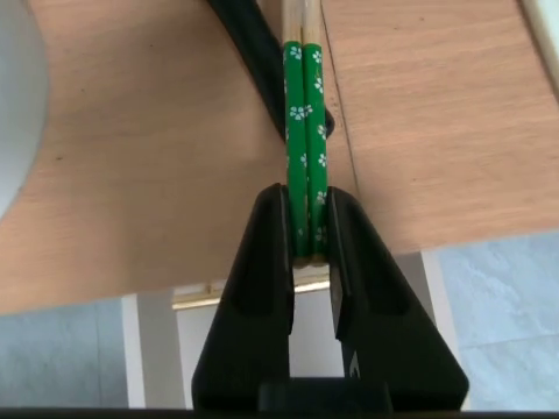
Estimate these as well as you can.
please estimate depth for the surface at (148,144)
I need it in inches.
6.8
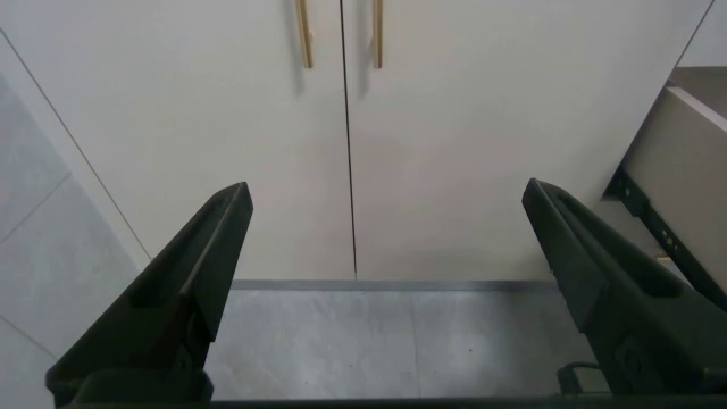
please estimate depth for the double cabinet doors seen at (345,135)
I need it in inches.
18.9
